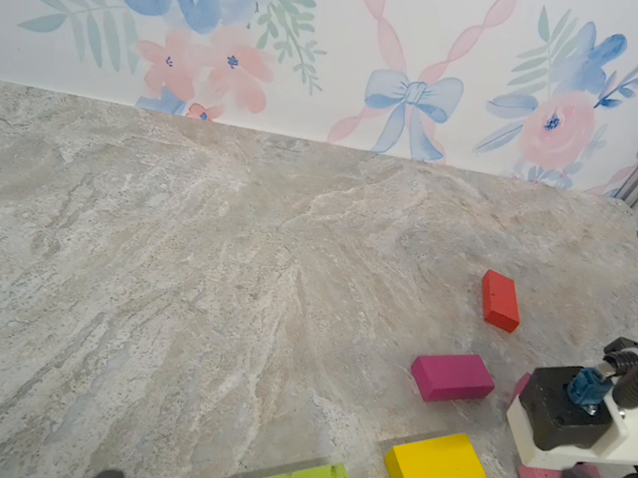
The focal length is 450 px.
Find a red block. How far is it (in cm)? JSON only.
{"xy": [497, 287], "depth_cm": 42.8}
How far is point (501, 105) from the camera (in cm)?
62.5
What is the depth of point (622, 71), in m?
0.644
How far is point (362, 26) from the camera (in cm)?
51.2
